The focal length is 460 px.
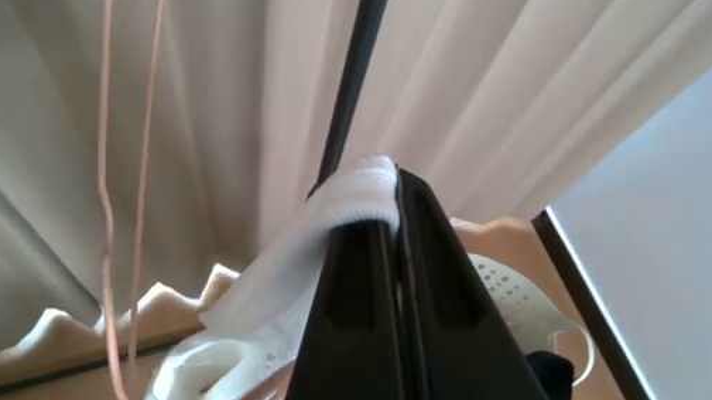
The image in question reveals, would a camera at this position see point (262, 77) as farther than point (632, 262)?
No

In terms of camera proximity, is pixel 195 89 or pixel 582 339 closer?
pixel 195 89

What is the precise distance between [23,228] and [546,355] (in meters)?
1.051

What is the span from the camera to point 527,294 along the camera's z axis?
1190 millimetres

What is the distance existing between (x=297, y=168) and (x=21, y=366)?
2.867 ft

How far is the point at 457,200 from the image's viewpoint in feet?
4.484

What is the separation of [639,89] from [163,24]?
103.9 centimetres

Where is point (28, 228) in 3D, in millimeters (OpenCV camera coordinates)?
(-537, 46, 748)

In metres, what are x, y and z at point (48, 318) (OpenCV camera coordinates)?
(-0.812, 0.314, 1.201)

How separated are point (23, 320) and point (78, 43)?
91.2cm

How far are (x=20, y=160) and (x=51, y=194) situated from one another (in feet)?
0.331

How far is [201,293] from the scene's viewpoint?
4.299ft

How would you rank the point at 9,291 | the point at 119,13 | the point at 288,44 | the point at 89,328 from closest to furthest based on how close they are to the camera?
the point at 119,13, the point at 288,44, the point at 9,291, the point at 89,328

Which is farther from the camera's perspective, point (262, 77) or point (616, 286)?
point (616, 286)

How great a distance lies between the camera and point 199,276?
1.249 m

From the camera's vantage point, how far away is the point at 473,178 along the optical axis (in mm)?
1256

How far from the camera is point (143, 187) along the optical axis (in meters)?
0.794

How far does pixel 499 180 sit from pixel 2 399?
139.4cm

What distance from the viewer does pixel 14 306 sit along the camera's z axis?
3.429 ft

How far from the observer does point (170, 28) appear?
585 mm

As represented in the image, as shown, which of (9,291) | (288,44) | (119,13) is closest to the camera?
(119,13)

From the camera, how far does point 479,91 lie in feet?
2.777

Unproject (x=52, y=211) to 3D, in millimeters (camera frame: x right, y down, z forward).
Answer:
(-494, 18, 743)
